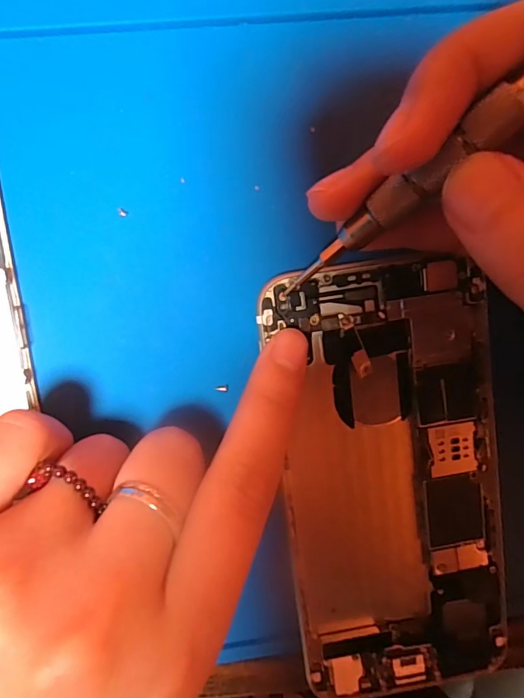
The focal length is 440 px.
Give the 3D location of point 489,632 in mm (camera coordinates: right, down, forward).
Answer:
(73, 93, 149)

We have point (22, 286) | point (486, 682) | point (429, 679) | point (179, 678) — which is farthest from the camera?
point (486, 682)

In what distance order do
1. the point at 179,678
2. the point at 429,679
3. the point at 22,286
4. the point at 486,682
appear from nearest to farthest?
the point at 179,678 → the point at 22,286 → the point at 429,679 → the point at 486,682

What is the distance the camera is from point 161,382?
12.8cm

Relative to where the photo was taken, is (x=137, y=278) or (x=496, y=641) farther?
(x=496, y=641)

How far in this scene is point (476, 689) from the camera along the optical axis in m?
0.421

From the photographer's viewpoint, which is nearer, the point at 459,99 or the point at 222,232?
the point at 459,99

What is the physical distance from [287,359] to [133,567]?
61 millimetres

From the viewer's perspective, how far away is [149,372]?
127 mm

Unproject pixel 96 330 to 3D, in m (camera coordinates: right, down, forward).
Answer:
(-0.048, -0.005, 0.123)

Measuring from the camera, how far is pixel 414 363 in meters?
0.134

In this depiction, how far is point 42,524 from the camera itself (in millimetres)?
88

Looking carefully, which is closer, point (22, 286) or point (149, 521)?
point (149, 521)

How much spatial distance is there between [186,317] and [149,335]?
0.039 feet

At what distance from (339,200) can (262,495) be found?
2.76 inches

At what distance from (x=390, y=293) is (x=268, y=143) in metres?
0.054

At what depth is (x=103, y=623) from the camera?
0.253 feet

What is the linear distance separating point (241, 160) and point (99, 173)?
39mm

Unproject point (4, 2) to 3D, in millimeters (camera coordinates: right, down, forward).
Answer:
(-65, -87, 108)

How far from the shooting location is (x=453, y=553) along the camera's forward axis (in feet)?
0.471

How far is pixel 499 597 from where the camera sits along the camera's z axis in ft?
0.482

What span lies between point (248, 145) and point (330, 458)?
0.093 meters

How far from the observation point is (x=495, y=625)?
5.86 inches
